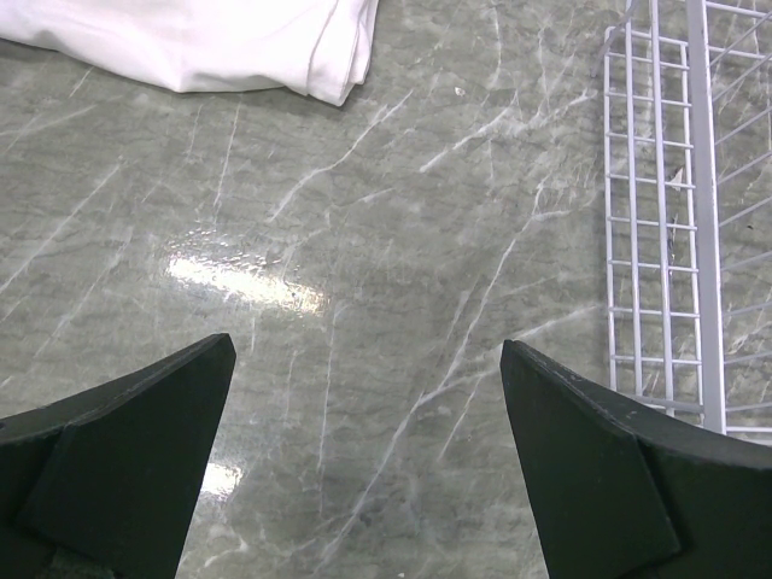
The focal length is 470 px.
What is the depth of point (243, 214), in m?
0.29
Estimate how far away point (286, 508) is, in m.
0.27
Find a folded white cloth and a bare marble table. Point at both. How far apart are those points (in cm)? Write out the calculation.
Folded white cloth: pixel (240, 42), depth ≈ 27.6 cm
Bare marble table: pixel (361, 181), depth ≈ 30.5 cm
Gap across the image ≈ 10.3 cm
Depth gap = 30.5 - 27.6 = 2.9 cm
Distance = √(gap across the image² + depth gap²) = √(10.3² + 2.9²) = 10.7 cm
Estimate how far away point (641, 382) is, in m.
0.31
